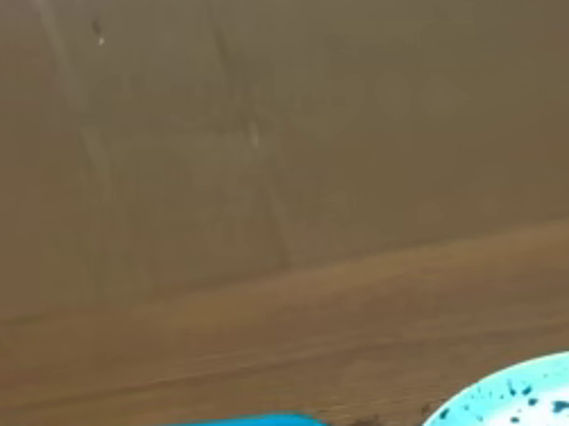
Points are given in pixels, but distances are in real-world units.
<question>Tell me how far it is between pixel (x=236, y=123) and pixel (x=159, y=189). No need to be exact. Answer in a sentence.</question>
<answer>In the real scene, pixel (x=236, y=123) and pixel (x=159, y=189) are separated by 4 in, point to point.</answer>
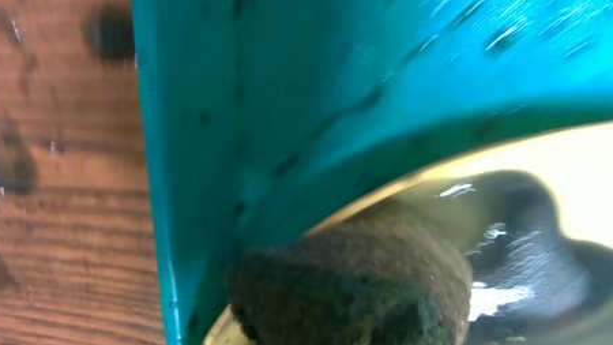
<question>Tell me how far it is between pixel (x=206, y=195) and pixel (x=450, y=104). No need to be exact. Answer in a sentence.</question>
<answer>In the real scene, pixel (x=206, y=195) and pixel (x=450, y=104) are separated by 2 in, point to point.</answer>
